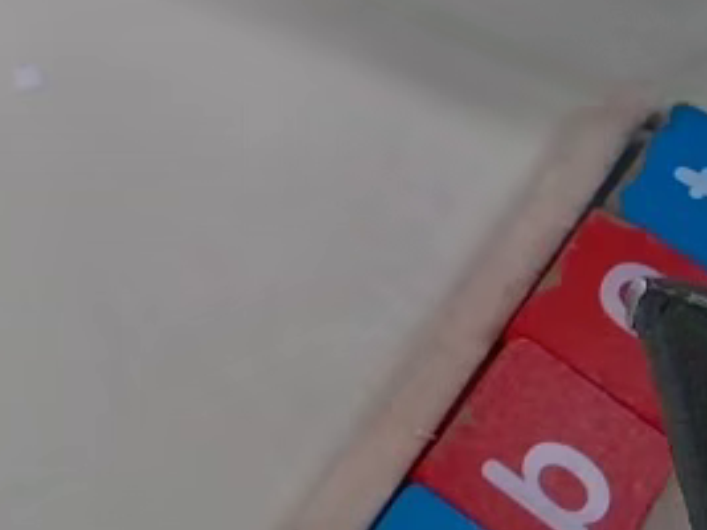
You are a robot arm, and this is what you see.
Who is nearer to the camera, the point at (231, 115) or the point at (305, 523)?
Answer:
the point at (305, 523)
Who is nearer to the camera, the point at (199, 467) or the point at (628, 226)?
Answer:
the point at (199, 467)
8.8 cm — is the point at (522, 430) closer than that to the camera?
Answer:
no
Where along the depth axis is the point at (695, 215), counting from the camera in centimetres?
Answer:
19.5 cm
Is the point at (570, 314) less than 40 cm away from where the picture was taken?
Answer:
yes
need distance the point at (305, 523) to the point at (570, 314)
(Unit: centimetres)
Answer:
5.7 cm
